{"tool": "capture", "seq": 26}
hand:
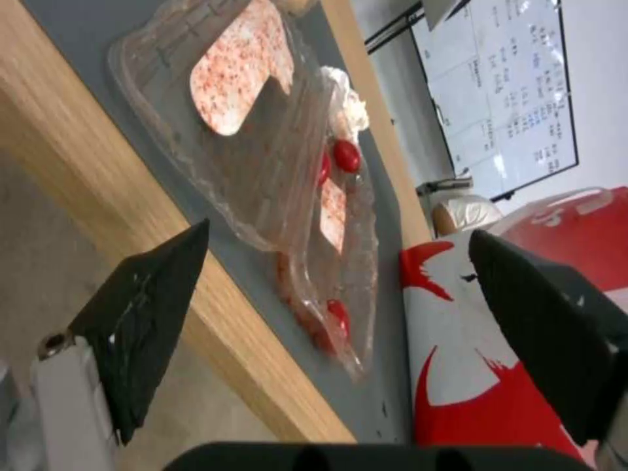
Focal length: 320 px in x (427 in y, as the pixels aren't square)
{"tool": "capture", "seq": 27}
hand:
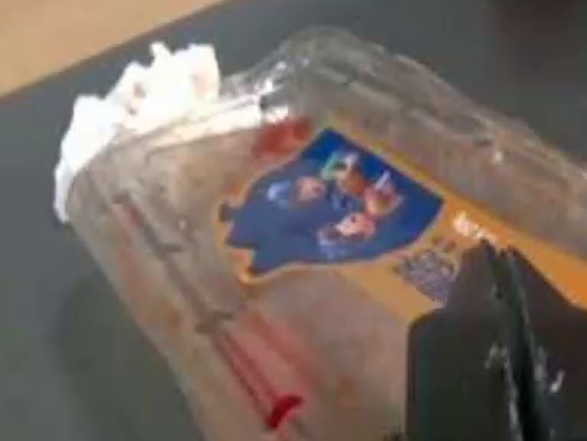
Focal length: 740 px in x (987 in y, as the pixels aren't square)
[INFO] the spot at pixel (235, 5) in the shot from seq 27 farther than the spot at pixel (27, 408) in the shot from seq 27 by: 8.9 inches
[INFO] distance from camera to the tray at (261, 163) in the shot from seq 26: 8.2 inches
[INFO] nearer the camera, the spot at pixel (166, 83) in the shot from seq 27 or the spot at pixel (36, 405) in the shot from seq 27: The spot at pixel (36, 405) in the shot from seq 27
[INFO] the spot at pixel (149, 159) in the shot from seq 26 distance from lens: 5.5 inches
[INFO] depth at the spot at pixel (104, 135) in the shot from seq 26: 4.9 inches
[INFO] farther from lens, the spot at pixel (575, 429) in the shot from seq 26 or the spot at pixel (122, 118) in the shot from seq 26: The spot at pixel (122, 118) in the shot from seq 26
